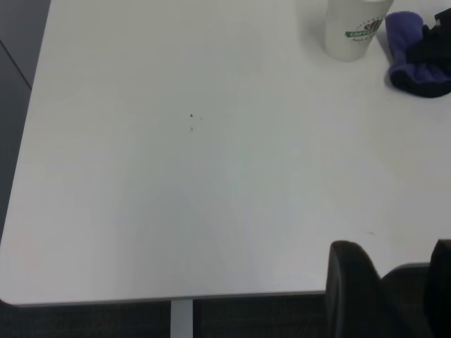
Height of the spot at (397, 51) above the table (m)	0.015
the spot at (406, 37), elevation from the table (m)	0.033
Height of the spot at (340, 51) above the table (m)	0.016
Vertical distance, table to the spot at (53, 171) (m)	0.000
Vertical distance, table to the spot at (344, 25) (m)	0.065
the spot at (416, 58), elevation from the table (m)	0.035
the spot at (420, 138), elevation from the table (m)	0.000
